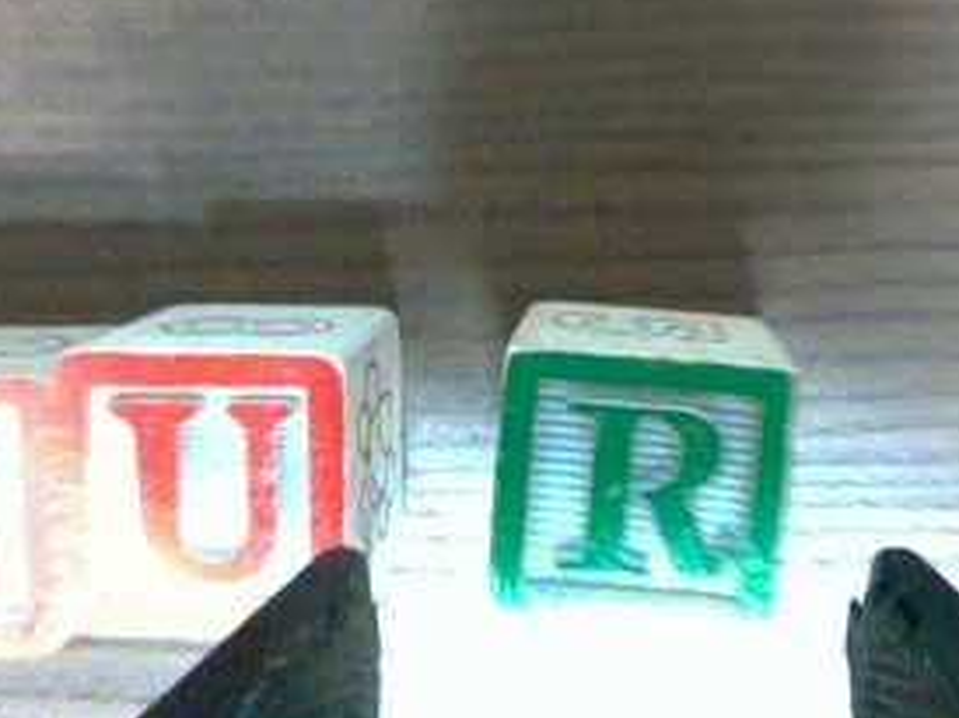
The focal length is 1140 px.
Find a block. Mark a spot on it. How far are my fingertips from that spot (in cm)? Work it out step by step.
Where the fingertips would meet: pixel (591, 617), depth ≈ 9.5 cm
Block: pixel (645, 390), depth ≈ 11.6 cm
Ahead = object depth − fingertip depth = 11.6 − 9.5 = 2.1 cm
Right of the fingertips ≈ 0.5 cm
Down from the fingertips ≈ -1.6 cm
Straight-line distance = √(ahead² + right² + down²) = √(2.1² + 0.5² + (-1.6)²) = 2.7 cm
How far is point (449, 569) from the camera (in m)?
0.15
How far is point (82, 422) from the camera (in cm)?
11.7
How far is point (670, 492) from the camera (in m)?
0.12
